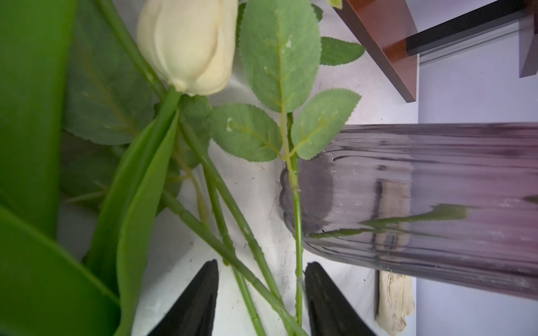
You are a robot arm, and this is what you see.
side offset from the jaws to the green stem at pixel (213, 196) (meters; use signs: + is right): -0.031
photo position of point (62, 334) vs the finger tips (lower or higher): lower
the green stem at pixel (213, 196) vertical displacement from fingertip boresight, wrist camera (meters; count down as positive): -0.021
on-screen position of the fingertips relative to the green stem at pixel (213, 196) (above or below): below
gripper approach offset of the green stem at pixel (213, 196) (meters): 0.031
